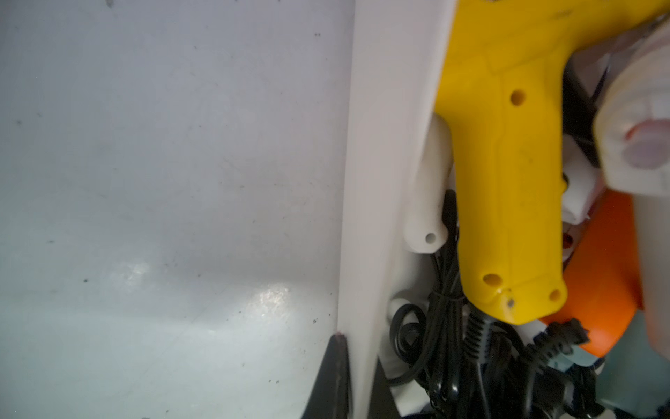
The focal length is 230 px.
the surface at (344,147) camera distance: 11 cm
the surface at (325,55) z-depth: 10 cm
the surface at (180,254) depth estimate: 9 cm
lens-to-surface at (250,370) distance: 12 cm
